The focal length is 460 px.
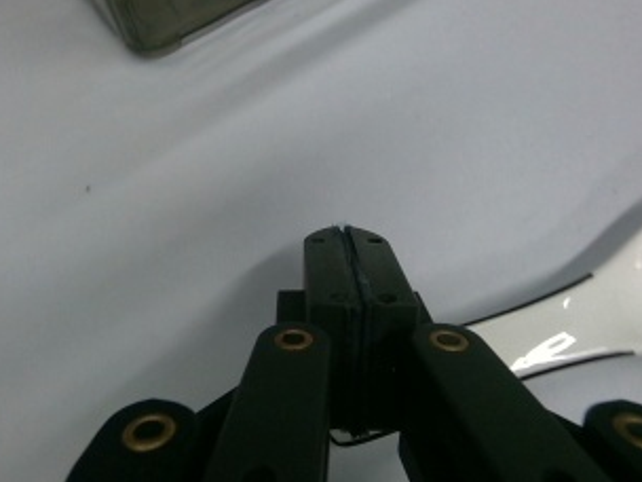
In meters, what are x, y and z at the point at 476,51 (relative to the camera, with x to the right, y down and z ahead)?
(0.049, -0.060, 0.146)

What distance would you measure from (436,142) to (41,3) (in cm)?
13.5

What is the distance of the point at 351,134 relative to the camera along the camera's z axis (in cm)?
13.2

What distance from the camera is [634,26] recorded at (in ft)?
0.503

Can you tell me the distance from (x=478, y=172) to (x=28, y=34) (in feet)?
0.476

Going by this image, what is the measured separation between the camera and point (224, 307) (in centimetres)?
11.2

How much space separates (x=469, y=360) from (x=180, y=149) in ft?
0.317

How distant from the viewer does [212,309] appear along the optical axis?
11.2 cm

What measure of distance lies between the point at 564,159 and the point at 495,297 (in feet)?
0.158

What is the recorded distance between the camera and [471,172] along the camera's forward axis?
0.130m

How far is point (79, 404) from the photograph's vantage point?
4.01 inches

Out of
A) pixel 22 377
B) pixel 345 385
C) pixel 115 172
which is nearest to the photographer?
pixel 345 385

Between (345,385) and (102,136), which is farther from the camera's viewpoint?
(102,136)

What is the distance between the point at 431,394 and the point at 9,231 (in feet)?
0.369

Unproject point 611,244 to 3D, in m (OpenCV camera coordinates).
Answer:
(0.074, 0.001, 0.120)

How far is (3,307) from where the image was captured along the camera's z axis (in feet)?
0.356

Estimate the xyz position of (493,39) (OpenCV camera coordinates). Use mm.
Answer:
(55, -65, 148)

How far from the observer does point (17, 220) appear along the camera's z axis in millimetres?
117

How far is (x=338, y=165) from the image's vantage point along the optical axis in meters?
0.129

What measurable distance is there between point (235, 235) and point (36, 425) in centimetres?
6.2

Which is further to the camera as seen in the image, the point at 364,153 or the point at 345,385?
the point at 364,153

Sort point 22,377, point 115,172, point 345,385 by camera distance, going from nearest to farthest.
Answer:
1. point 345,385
2. point 22,377
3. point 115,172

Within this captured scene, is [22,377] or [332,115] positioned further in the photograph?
[332,115]
